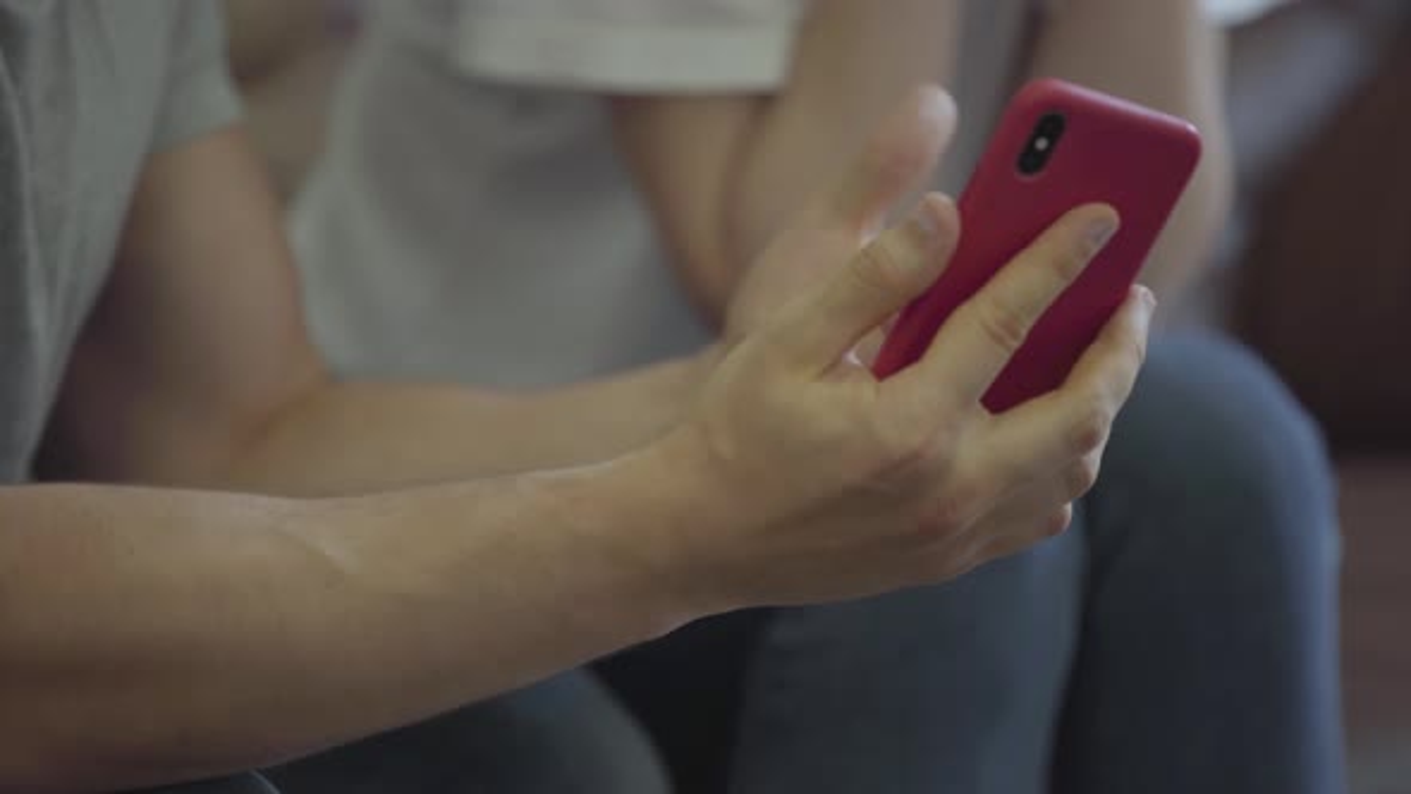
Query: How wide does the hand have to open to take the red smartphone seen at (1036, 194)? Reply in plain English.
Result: Something like 6.0 cm.
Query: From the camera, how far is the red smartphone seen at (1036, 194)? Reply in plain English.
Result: About 85.8 cm.
